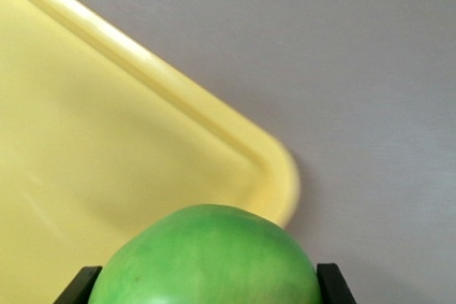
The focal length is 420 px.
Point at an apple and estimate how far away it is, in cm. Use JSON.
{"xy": [209, 298], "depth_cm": 11.5}
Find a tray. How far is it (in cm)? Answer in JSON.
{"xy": [47, 136], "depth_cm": 31.2}
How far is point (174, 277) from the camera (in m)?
0.119
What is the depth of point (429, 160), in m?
0.271
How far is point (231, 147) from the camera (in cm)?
28.6
